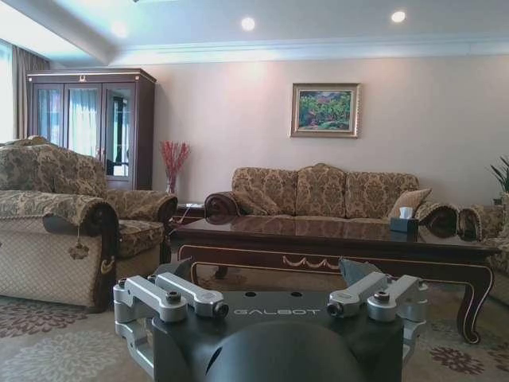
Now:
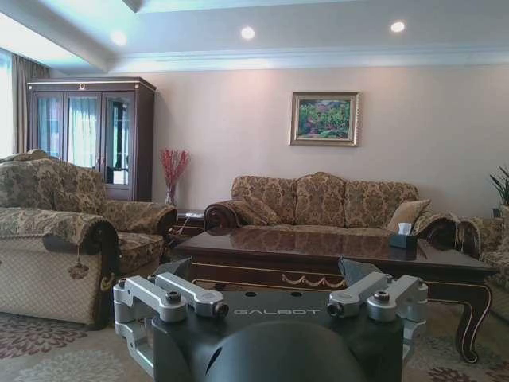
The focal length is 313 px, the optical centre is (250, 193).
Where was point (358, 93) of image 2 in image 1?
[358, 84]
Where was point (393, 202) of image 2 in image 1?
[393, 192]
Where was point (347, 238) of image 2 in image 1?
[347, 227]
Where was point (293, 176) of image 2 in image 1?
[294, 167]
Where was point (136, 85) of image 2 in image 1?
[136, 76]
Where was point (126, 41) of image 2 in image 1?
[126, 33]
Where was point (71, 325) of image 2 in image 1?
[72, 307]
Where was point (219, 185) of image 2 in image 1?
[219, 177]
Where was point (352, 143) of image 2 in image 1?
[353, 134]
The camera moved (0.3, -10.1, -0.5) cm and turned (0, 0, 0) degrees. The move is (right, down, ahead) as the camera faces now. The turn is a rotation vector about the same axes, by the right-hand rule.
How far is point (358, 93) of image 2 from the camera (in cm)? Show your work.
Same point in image 1: (358, 84)
Lens distortion: small
With the camera's turn undone = (358, 84) rotated by (0, 0, 0) degrees = (358, 84)
Disparity in y = 84 - 93 = -9 px, too small to triangulate
Depth by eye: about 363.5 cm
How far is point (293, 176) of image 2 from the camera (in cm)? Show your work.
Same point in image 1: (294, 167)
Lens distortion: small
With the camera's turn undone = (294, 167) rotated by (0, 0, 0) degrees = (294, 167)
Disparity in y = 167 - 176 = -9 px, too small to triangulate
Depth by eye: about 381.7 cm
